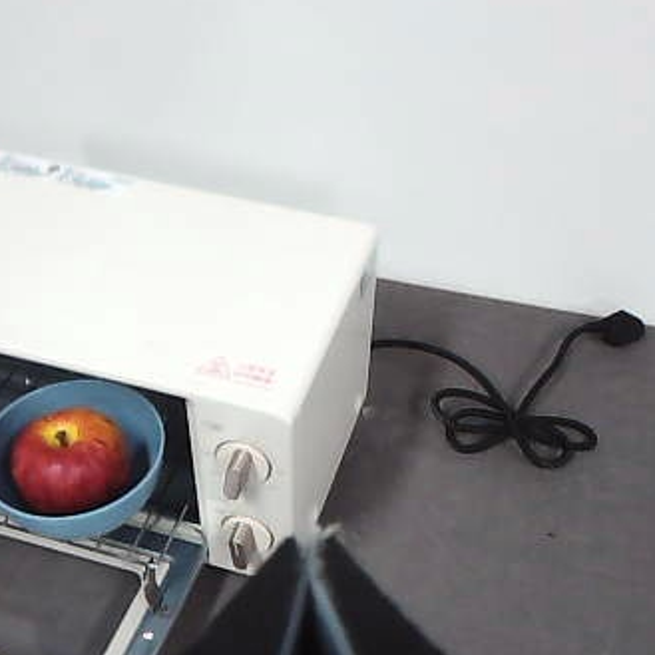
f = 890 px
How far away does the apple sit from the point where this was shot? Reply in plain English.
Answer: The apple lies at roughly 57.0 cm from the camera.
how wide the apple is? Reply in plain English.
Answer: The true width of the apple is 7.4 cm.
